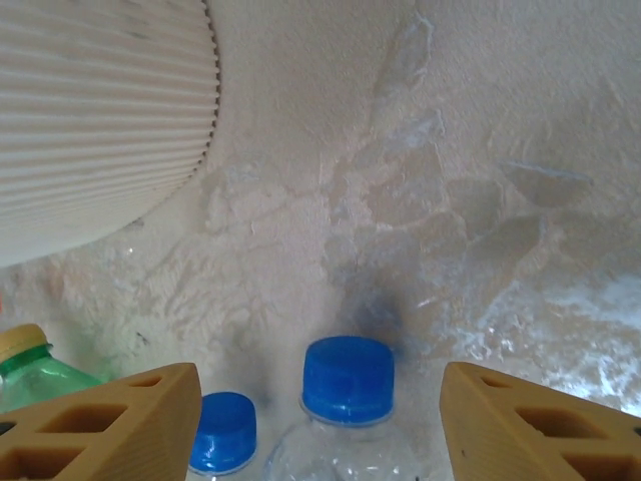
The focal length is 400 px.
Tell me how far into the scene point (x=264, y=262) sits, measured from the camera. ~16.6cm
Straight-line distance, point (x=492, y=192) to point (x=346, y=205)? ~4.9cm
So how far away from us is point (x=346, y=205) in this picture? ~14.1cm
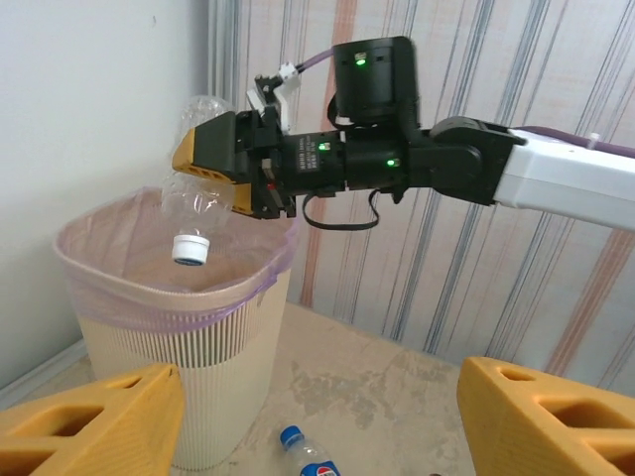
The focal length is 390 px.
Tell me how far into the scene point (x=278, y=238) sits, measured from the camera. ~55.5cm
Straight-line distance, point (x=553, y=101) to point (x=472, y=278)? ~33.0cm
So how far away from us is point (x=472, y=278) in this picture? ~73.8cm
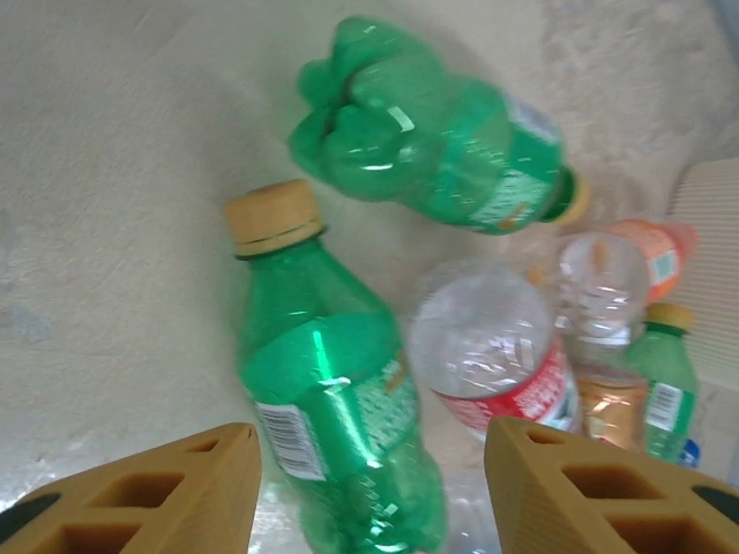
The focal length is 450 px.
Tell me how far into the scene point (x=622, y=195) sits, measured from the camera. ~35.0cm
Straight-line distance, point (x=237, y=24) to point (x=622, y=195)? ~31.2cm
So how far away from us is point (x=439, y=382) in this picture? ~18.2cm
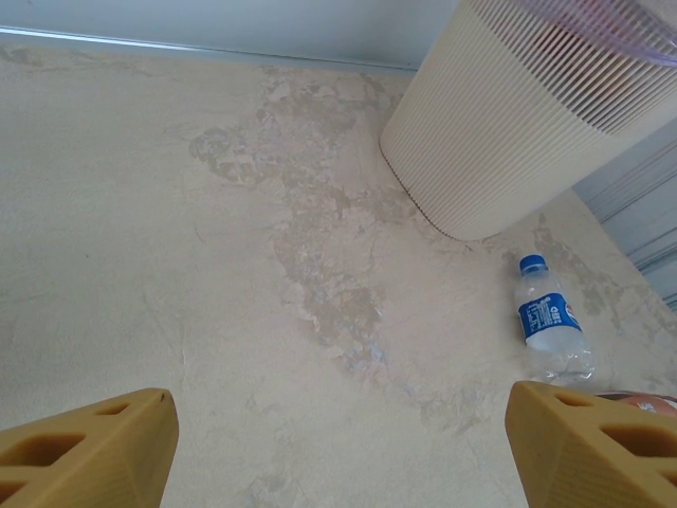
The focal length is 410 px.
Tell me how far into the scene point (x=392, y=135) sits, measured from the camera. ~52.7cm
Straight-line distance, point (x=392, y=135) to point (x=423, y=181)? ~7.7cm
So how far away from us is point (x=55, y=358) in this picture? ~26.9cm
